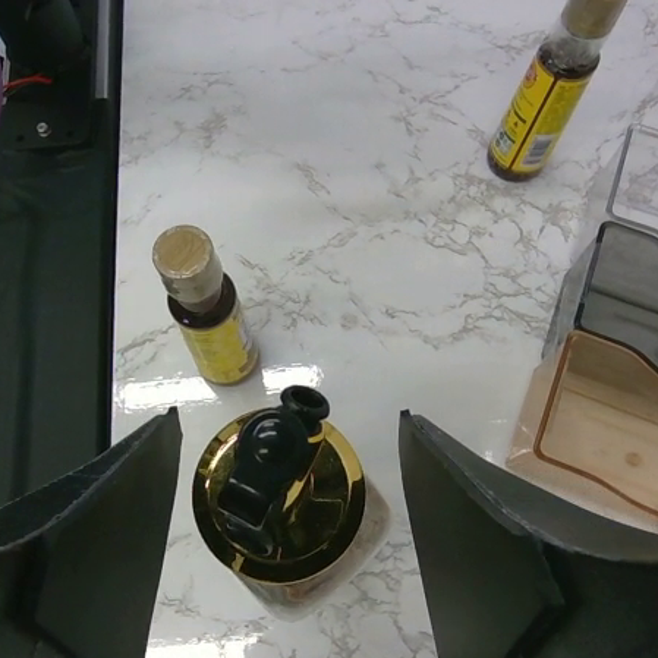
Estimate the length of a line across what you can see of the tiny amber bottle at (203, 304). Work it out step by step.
Actual size ≈ 3.4 cm
Endpoints: (175, 319), (234, 290)
Apparent size = √((234 − 175)² + (319 − 290)²) = 66 px
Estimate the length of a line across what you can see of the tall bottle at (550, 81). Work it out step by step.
Actual size ≈ 3.6 cm
Endpoints: (528, 70), (579, 97)
Apparent size = √((579 − 528)² + (97 − 70)²) = 58 px
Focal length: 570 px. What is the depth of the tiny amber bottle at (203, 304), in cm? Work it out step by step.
Depth = focal length × actual size / apparent size = 570 × 3.4 / 66 = 29.4 cm
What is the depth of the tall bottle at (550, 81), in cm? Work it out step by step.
Depth = focal length × actual size / apparent size = 570 × 3.6 / 58 = 35.4 cm
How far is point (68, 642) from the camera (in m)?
0.077
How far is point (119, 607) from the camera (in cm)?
10.0
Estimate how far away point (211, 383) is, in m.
0.395
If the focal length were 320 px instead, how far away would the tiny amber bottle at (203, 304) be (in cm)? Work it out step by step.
Depth = focal length × actual size / apparent size = 320 × 3.4 / 66 = 16.5 cm
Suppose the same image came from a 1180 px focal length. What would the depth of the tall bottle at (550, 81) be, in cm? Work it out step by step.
Depth = focal length × actual size / apparent size = 1180 × 3.6 / 58 = 73.2 cm
